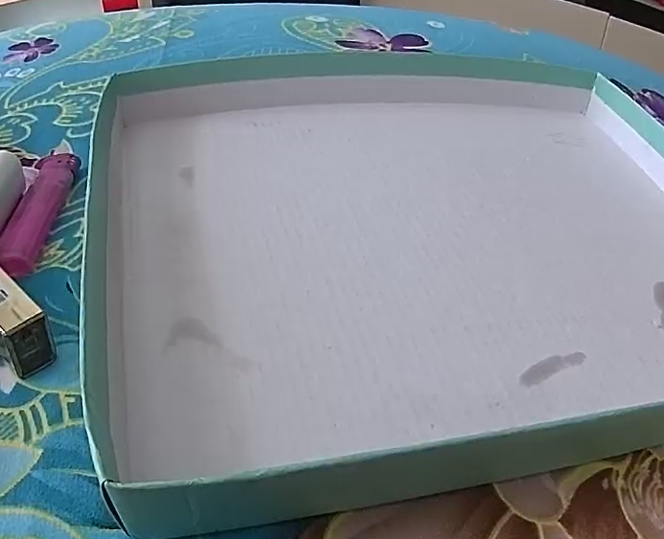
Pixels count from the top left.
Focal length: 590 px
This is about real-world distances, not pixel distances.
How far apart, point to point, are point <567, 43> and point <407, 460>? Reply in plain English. In the real scene, point <567, 43> and point <407, 460> are separated by 455 millimeters, point to point.
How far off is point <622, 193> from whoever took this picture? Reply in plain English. From the look of it, point <622, 193> is 287 millimeters from the camera.
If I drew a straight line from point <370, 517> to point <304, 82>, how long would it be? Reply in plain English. From point <370, 517> to point <304, 82> it is 234 millimeters.
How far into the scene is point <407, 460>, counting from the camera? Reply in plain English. Seen from the camera, point <407, 460> lies at a depth of 131 millimeters.
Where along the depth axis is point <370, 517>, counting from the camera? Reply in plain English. From the lens, point <370, 517> is about 144 millimeters away.
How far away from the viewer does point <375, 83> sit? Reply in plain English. From the look of it, point <375, 83> is 319 millimeters from the camera.
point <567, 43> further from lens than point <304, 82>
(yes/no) yes
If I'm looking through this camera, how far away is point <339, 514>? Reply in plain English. The distance from the camera to point <339, 514> is 144 millimeters.
